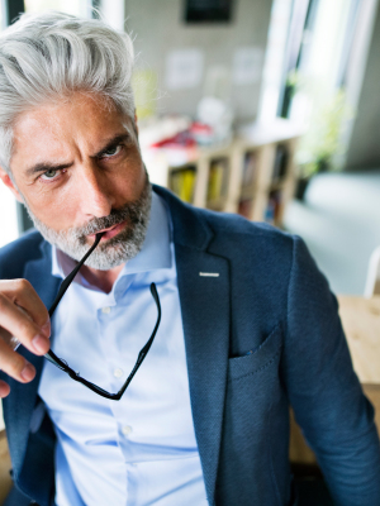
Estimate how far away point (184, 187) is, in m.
2.91
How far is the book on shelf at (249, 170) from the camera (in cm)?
337.3
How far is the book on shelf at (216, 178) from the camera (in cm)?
316.2
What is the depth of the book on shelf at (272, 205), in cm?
384.8
